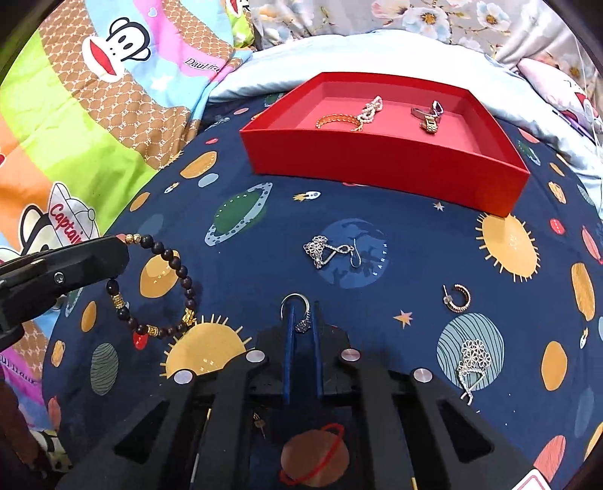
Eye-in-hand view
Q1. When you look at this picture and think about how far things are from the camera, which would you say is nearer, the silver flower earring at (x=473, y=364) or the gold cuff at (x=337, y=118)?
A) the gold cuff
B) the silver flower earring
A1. B

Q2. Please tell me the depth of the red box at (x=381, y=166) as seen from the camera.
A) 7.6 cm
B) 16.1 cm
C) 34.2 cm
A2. B

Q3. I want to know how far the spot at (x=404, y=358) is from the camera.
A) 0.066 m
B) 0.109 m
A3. B

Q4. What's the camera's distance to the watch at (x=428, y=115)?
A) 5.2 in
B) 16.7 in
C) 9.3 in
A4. C

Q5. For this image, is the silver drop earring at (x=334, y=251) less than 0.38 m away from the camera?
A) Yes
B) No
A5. A

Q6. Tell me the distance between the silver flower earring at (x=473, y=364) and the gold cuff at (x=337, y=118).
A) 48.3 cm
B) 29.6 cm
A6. B

